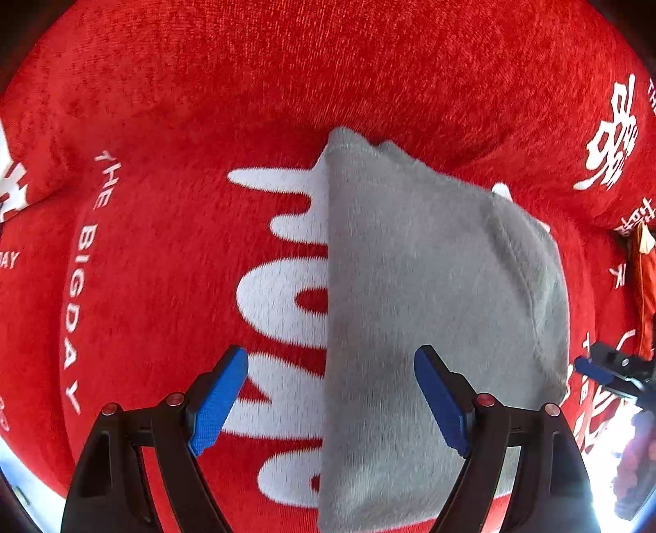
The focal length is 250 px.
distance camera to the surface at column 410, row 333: 13 centimetres.
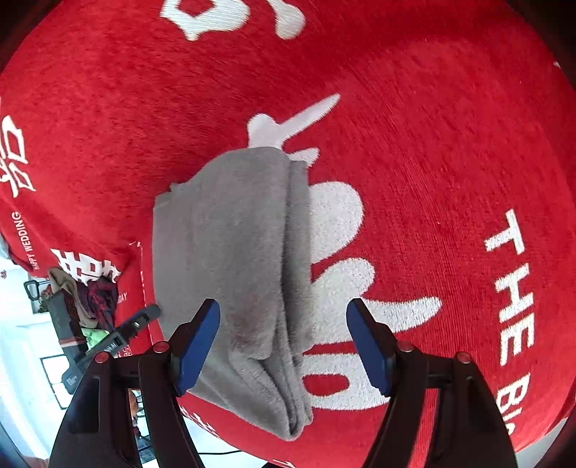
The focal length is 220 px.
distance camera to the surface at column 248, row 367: 15 centimetres.
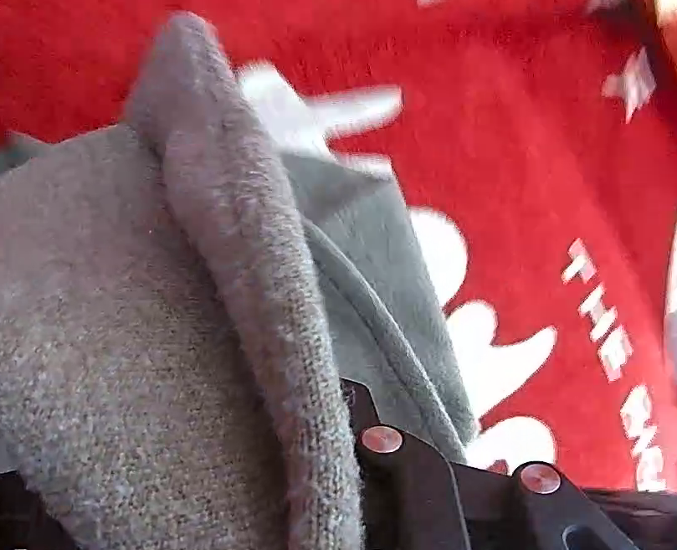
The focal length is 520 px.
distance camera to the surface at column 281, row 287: 7 centimetres.
